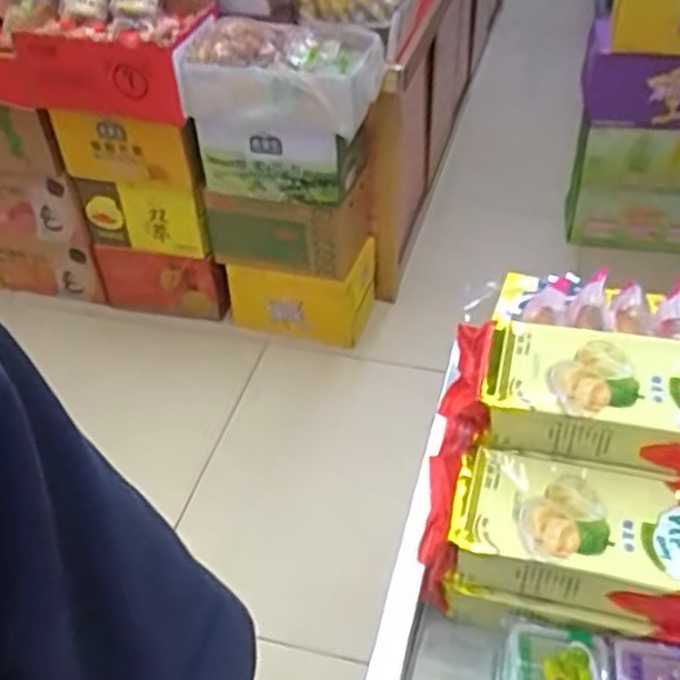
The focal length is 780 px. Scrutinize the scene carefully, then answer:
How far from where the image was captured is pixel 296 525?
6.883ft

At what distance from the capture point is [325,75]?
156.0cm

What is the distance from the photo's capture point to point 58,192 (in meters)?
1.982

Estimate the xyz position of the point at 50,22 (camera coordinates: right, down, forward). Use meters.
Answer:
(-0.609, -0.667, 1.655)

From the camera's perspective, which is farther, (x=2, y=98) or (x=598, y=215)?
(x=598, y=215)

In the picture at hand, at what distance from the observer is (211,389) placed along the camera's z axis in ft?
7.133

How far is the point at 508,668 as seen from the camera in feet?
2.026

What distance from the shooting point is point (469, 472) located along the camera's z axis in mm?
673

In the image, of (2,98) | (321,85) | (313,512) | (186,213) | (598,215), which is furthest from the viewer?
(598,215)

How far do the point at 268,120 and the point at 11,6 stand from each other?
2.142ft

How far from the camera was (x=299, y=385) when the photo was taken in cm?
211.2

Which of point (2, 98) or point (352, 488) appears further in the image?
point (352, 488)

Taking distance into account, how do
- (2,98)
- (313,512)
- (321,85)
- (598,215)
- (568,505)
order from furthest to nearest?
(598,215)
(313,512)
(2,98)
(321,85)
(568,505)

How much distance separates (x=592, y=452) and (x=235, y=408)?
61.78 inches

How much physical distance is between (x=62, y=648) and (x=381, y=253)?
77.78 inches

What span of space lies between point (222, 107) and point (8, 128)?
624mm

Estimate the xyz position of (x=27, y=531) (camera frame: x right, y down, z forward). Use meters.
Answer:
(-0.105, 0.064, 0.262)

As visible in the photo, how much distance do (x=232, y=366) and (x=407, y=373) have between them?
0.501 metres

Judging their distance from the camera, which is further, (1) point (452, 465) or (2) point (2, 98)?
(2) point (2, 98)

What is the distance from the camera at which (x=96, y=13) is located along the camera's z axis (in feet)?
5.251

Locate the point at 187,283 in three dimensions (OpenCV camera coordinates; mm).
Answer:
(-405, -149, 2075)

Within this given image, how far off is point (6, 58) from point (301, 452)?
1.167 m

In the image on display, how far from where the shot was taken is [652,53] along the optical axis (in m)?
1.895
